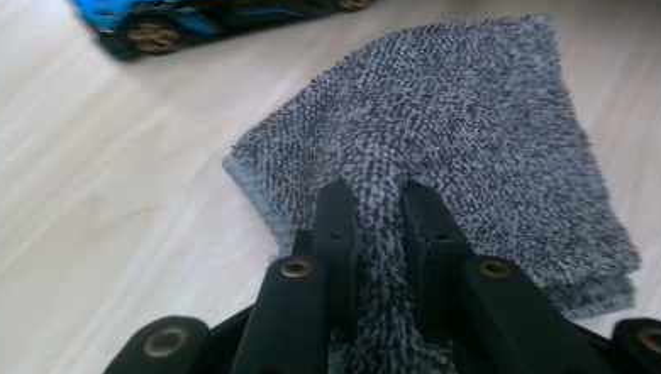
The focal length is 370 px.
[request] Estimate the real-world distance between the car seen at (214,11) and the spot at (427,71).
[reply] 93 millimeters.
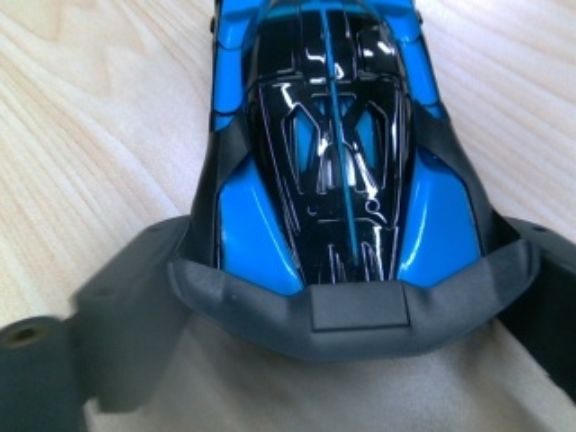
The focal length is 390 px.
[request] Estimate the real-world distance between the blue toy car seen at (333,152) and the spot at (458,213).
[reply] 26 millimeters.
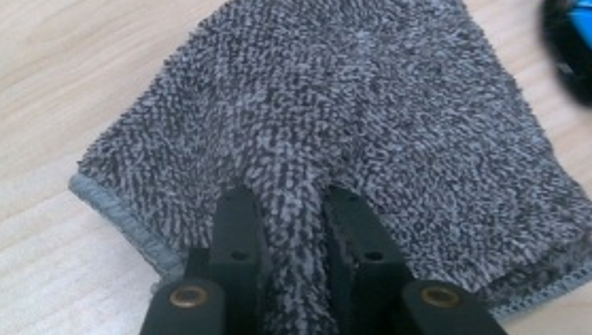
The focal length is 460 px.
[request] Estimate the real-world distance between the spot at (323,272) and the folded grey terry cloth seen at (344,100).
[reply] 45 millimeters.
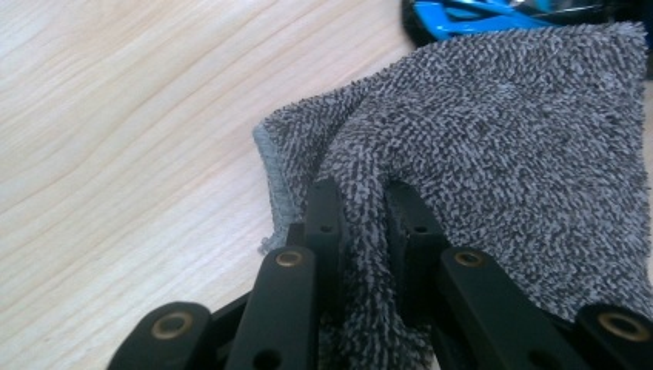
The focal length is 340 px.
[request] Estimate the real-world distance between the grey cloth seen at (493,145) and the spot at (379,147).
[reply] 32 millimeters.
